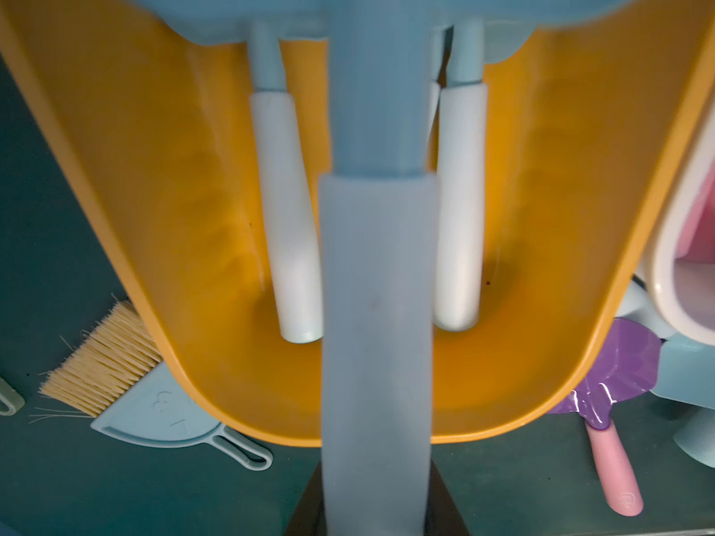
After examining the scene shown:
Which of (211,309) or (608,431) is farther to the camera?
(608,431)

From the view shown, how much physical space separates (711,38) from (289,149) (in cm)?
12.2

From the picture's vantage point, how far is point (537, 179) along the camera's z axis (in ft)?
0.402

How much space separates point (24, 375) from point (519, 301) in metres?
0.337

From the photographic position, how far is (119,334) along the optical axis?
7.80 inches

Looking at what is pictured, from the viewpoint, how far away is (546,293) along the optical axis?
0.398 ft

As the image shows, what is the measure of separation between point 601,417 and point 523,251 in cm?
16.3

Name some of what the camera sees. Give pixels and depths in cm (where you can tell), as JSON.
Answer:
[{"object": "pale blue shovel", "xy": [377, 302]}, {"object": "light blue dustpan", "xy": [158, 418], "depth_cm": 23.7}, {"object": "bristle brush", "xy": [103, 362], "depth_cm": 20.9}]

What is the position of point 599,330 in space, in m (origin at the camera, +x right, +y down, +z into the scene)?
(0.086, 0.021, 0.100)

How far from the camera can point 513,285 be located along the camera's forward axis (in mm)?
143

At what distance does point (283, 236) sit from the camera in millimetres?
137

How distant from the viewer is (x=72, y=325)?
0.669 feet

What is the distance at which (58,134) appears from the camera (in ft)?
0.277

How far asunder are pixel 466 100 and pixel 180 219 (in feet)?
0.392

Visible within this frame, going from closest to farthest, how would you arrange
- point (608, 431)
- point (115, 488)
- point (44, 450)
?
point (608, 431) → point (44, 450) → point (115, 488)

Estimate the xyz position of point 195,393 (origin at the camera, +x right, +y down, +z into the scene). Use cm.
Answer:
(-6.7, 5.0, 12.8)

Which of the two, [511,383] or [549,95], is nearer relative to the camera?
[549,95]

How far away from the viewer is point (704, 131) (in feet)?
0.235
